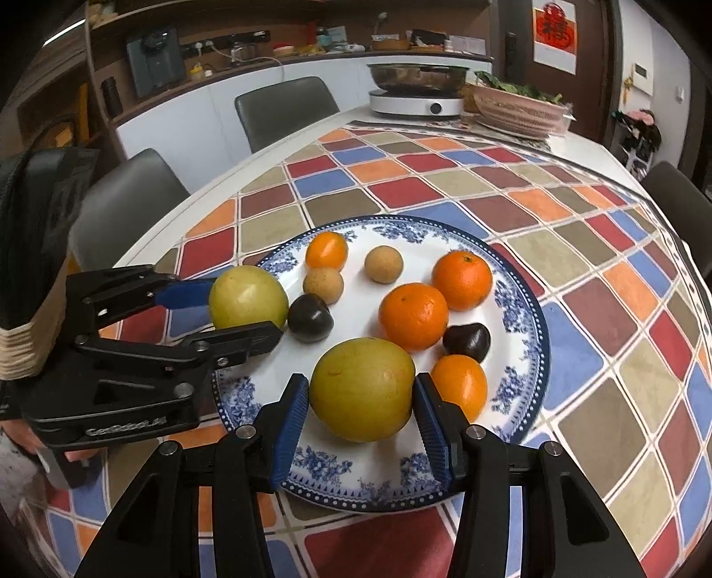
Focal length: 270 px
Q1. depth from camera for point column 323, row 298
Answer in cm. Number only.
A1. 17.6

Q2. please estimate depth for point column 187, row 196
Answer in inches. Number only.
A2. 24.8

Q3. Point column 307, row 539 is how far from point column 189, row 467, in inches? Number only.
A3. 3.2

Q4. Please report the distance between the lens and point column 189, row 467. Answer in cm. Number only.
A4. 6.0

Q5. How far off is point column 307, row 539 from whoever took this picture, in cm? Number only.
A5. 9.8

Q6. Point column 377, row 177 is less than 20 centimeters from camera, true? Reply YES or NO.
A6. NO.

